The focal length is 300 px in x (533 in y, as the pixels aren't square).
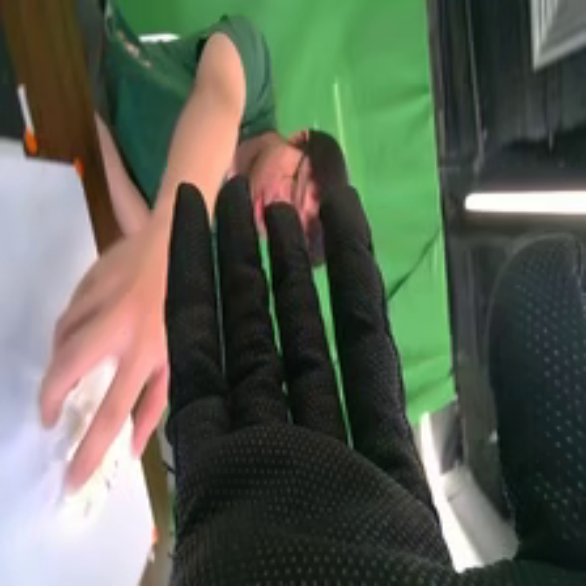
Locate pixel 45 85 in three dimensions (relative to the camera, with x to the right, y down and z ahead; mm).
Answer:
(-272, -126, 319)

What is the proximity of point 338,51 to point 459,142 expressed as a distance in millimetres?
1508

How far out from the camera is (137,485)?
1.262 feet

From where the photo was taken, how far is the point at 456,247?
8.015ft

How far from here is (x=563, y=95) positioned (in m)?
1.57

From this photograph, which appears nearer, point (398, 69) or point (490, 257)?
point (398, 69)

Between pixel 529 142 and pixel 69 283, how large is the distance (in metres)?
2.39

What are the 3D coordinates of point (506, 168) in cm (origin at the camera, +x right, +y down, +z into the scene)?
(145.0, -47.4, 201.9)

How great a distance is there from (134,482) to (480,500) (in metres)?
3.04

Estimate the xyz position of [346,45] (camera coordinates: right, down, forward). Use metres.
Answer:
(0.230, -0.626, 1.336)

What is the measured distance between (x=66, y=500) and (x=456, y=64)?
9.091ft

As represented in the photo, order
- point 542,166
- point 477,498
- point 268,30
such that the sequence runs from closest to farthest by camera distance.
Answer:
1. point 268,30
2. point 542,166
3. point 477,498

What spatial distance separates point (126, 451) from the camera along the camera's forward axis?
372mm

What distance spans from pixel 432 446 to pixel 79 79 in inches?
120.06

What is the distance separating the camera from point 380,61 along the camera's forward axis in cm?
133.8

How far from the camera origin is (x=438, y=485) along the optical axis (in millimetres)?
2833

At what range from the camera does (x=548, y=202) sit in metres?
1.53

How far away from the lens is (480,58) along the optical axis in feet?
6.91

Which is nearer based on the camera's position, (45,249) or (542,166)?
(45,249)

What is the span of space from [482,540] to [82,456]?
2.99m

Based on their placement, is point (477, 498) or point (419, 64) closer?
point (419, 64)

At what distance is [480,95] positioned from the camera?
212.9 centimetres

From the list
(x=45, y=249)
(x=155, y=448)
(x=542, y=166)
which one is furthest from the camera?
(x=542, y=166)
